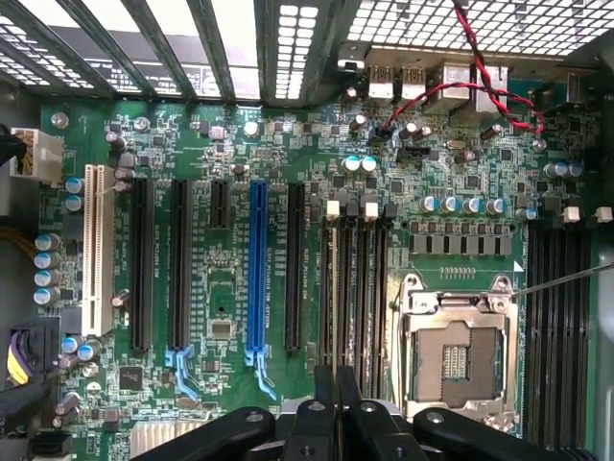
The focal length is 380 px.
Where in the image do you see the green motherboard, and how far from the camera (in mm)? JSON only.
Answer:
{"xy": [206, 279], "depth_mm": 207}

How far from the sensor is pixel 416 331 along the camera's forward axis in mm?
216

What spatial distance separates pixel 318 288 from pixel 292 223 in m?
0.04

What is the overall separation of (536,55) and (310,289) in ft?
0.55

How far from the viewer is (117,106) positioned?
20.1 centimetres

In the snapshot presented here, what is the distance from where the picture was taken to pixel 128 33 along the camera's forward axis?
0.452ft

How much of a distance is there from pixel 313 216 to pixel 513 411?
16.6 cm

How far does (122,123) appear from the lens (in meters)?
0.20

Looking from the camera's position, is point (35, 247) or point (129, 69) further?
point (35, 247)

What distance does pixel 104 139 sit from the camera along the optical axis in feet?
0.66

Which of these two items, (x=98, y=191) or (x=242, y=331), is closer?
(x=98, y=191)

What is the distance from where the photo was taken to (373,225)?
210mm

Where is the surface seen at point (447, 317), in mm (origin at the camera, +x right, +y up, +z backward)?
(81, -47, -217)

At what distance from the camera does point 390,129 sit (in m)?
0.20

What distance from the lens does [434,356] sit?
21.7 centimetres

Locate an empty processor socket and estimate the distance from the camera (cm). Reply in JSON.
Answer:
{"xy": [458, 360], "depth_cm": 22.0}

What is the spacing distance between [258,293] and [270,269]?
1.6cm

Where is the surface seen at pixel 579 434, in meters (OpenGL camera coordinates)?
(0.164, -0.120, -0.225)

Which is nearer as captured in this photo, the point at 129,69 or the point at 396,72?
the point at 129,69
